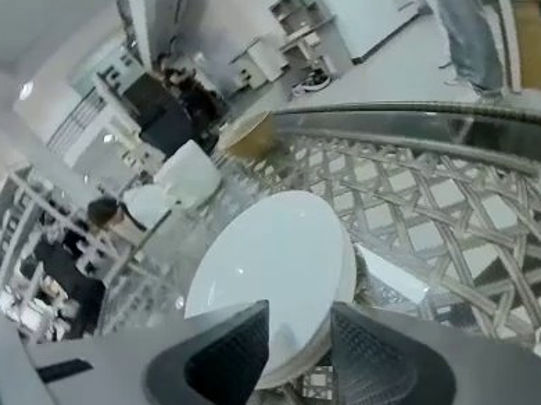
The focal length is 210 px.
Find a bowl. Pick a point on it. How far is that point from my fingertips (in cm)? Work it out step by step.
Where the fingertips would meet: at (285, 301), depth ≈ 10.7 cm
Bowl: at (248, 138), depth ≈ 32.2 cm
Ahead = object depth - fingertip depth = 32.2 - 10.7 = 21.5 cm
Right of the fingertips ≈ -7.2 cm
Down from the fingertips ≈ -15.6 cm
Straight-line distance = sqrt(ahead^2 + right^2 + down^2) = sqrt(21.5^2 + (-7.2)^2 + (-15.6)^2) = 27.5 cm
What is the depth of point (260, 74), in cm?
376.8
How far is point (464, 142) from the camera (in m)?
0.15
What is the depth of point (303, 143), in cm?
30.4
